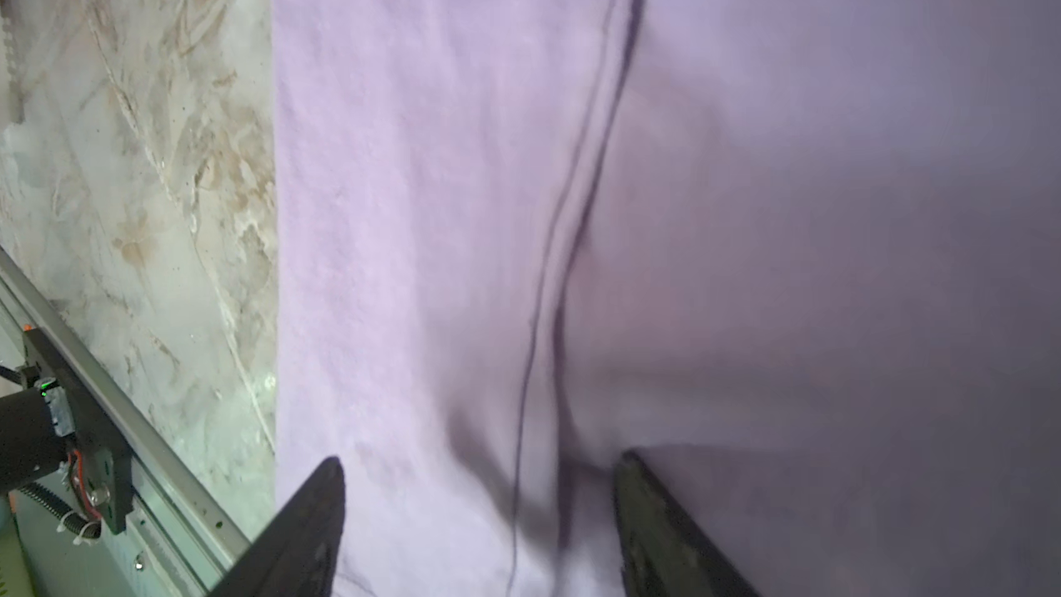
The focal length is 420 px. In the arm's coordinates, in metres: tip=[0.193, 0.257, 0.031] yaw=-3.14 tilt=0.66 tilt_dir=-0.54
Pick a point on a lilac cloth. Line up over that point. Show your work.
Lilac cloth: at (442, 191)
Spot straight below the gripper: (518, 433)
Offset right in the picture ≈ -0.022 m
Offset up in the picture ≈ 0.059 m
Picture right, in the arm's axes = (cos(yaw), sin(yaw)) = (cos(-3.14), sin(-3.14)) = (-1.000, -0.002)
Picture up, in the arm's axes = (-sin(yaw), cos(yaw)) = (0.002, -1.000)
Move = offset right · picture right + offset up · picture up = -0.022 · (-1.000, -0.002) + 0.059 · (0.002, -1.000) = (0.022, -0.059) m
Target = tip + move = (0.193, 0.257) + (0.022, -0.059) = (0.215, 0.198) m
Length of the move = √(0.022² + (-0.059)²) = 0.063 m
Lined up already (within 0.02 m)? 0.063 ≥ 0.02, so no
